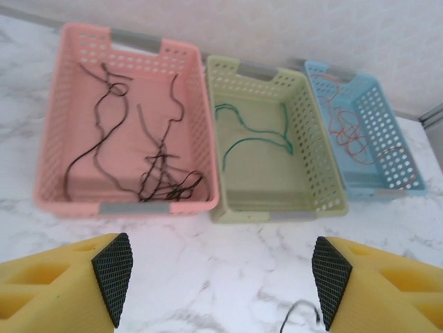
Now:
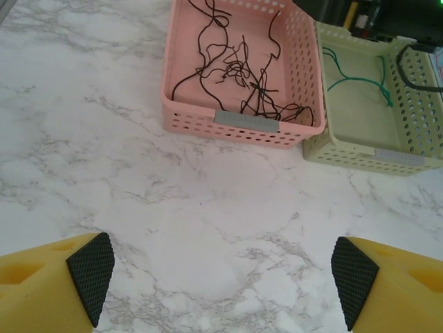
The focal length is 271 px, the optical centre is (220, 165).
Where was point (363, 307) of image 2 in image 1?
on the gripper
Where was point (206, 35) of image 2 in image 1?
[104, 106]
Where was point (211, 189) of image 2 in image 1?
hidden
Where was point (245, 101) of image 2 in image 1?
[147, 172]
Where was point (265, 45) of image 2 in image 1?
[167, 108]
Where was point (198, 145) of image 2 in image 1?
[97, 228]
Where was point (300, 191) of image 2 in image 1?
[210, 257]
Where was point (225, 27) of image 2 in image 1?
[124, 95]
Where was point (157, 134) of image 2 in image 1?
[49, 223]
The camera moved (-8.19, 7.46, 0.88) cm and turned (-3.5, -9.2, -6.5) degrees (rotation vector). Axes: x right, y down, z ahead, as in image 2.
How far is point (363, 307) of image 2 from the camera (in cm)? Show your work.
Same point in image 1: it moves with the camera, so can't triangulate
Depth by eye ≈ 7.6 cm
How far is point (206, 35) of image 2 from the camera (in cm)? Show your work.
Same point in image 1: (104, 106)
Lens distortion: small
Corrected for the turn = (104, 106) rotated by (3.5, 9.2, 6.5) degrees = (159, 82)
Disparity in x = 159 − 206 = -47 px
Pixels from centre = 159 − 220 = -61 px
Depth = (focal length × move right − pixels from centre × move ahead) ÷ disparity = (271 × (-8.19) − (-61) × 0.88) ÷ (-47) = (-2219.49 − (-53.68)) ÷ (-47) = -2165.81 ÷ (-47) = 46.1 cm
